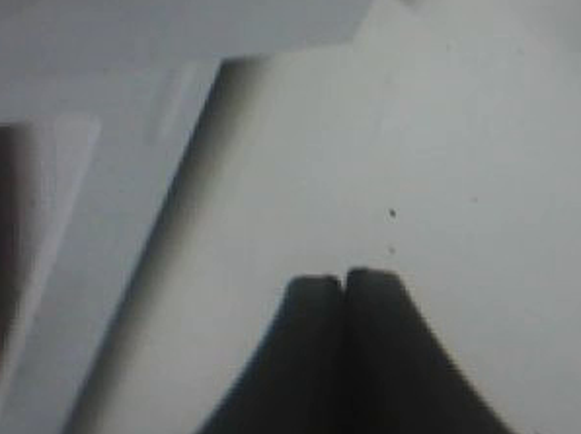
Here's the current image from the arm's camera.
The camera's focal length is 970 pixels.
closer one? pixel column 32, row 26 / pixel column 494, row 102
Reply in plain English.

Between pixel column 494, row 102 and pixel column 32, row 26, the nearer to the camera turns out to be pixel column 32, row 26.

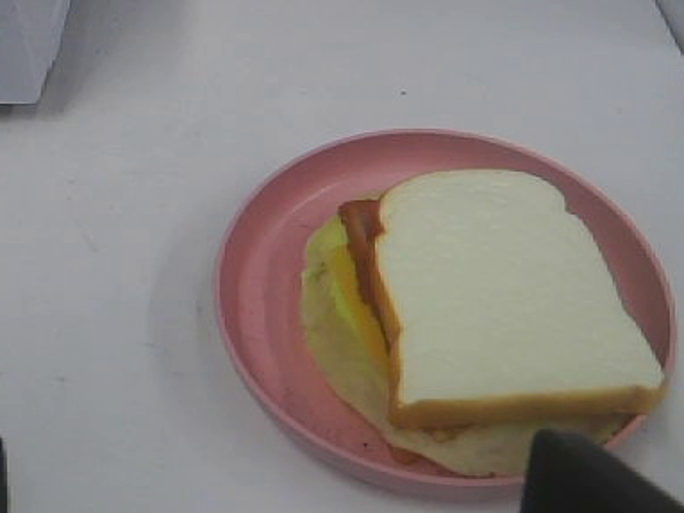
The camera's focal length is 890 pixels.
closer one? pixel column 490, row 47 / the round pink plate @ column 265, row 283
Reply in plain English.

Between the round pink plate @ column 265, row 283 and pixel column 490, row 47, the nearer to the camera turns out to be the round pink plate @ column 265, row 283.

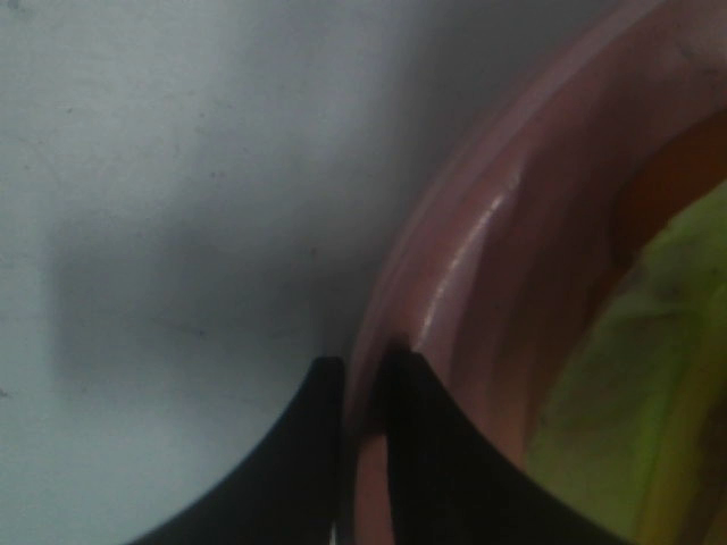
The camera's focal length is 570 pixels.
closer one? pixel column 142, row 242 / pixel column 554, row 526
Reply in plain English.

Between pixel column 554, row 526 and pixel column 142, row 242, the nearer to the camera turns out to be pixel column 554, row 526.

